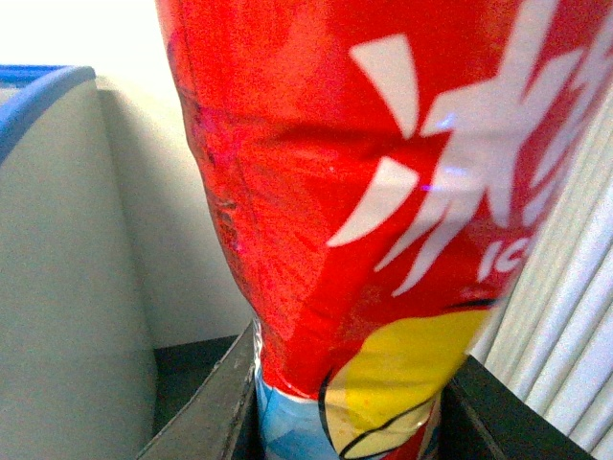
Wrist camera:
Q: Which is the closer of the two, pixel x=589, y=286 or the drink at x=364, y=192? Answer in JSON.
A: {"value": "drink at x=364, y=192"}
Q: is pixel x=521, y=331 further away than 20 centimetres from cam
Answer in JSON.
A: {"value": true}
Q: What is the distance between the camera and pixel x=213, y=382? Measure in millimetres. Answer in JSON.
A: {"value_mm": 70}
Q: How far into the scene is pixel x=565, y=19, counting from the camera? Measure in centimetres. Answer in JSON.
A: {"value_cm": 4.7}
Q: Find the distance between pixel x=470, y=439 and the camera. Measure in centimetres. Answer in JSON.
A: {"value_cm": 6.7}
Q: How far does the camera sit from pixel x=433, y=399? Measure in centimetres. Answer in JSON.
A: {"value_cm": 6.9}
